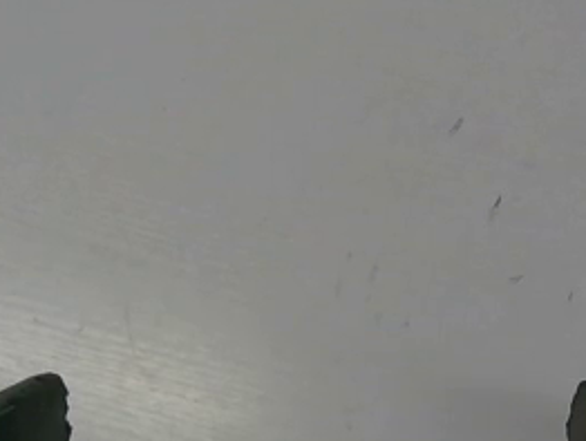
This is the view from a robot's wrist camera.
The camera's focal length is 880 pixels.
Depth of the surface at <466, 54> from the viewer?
348 millimetres.
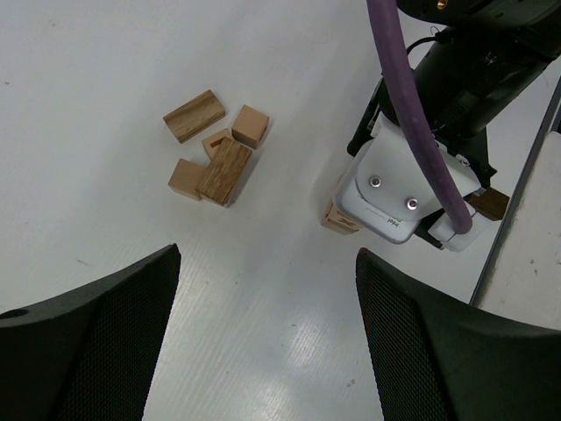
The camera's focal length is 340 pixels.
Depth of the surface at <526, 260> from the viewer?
386 millimetres.
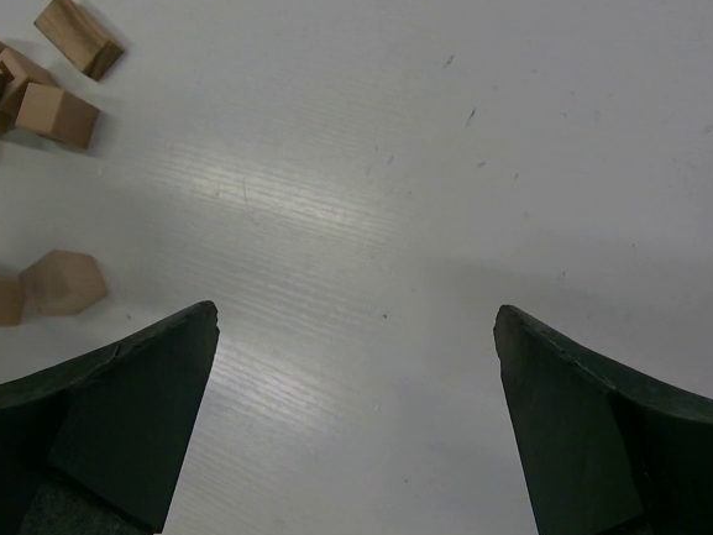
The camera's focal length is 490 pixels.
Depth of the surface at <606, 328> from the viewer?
241 millimetres.
